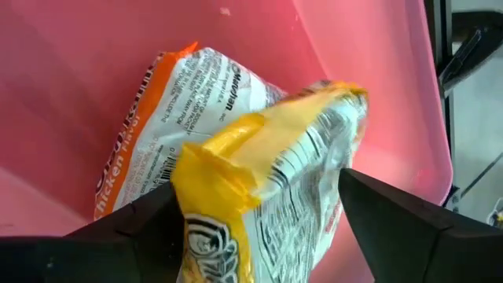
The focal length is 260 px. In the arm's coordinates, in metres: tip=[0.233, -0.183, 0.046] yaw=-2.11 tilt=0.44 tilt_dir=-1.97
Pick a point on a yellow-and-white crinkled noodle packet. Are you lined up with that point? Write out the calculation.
Yellow-and-white crinkled noodle packet: at (274, 181)
Spot straight below the gripper: (274, 183)
Gap right in the picture ≈ -0.017 m
Gap up in the picture ≈ 0.017 m
Picture right, in the arm's axes = (cos(yaw), sin(yaw)) = (cos(-2.11), sin(-2.11)) = (-0.513, -0.858)
Picture up, in the arm's axes = (-sin(yaw), cos(yaw)) = (0.858, -0.513)
Move = gap right · picture right + gap up · picture up = -0.017 · (-0.513, -0.858) + 0.017 · (0.858, -0.513) = (0.023, 0.006) m
Goal = tip + move = (0.233, -0.183) + (0.023, 0.006) = (0.256, -0.177) m
Length of the move = √(0.023² + 0.006²) = 0.024 m
Lined up (within 0.02 m)? 0.024 ≥ 0.02, so no
